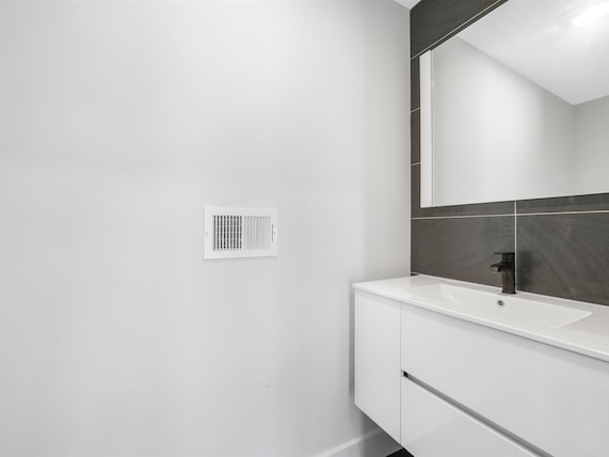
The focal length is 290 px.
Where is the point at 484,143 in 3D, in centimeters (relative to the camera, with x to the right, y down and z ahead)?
(76, -36, 121)

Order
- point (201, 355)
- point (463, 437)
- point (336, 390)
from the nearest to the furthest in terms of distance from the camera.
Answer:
point (463, 437)
point (201, 355)
point (336, 390)

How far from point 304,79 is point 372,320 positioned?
3.40 ft

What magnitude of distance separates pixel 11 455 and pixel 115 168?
0.85 m

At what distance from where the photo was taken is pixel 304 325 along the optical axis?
4.06 feet

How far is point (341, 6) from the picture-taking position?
132 centimetres

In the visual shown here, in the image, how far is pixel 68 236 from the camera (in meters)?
0.87

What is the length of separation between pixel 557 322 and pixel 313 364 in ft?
2.89

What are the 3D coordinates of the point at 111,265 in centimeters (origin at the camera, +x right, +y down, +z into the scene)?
(-60, 11, 91)

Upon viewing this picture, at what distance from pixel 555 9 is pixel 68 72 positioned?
1.59 metres

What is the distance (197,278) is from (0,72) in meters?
0.78

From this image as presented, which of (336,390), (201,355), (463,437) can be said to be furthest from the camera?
(336,390)

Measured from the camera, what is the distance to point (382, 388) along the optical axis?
3.71ft

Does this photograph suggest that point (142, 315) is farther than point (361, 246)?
No

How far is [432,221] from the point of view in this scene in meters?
1.43

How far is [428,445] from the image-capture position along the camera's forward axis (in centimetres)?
95

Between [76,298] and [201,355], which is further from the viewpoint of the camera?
[201,355]

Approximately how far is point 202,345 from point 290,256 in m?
0.46

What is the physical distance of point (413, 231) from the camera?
1.53 meters

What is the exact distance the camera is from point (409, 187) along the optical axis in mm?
1540

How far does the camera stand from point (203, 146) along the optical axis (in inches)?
41.1

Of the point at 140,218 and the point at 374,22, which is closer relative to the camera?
the point at 140,218

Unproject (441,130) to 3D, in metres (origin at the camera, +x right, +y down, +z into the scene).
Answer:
(0.66, -0.47, 1.39)
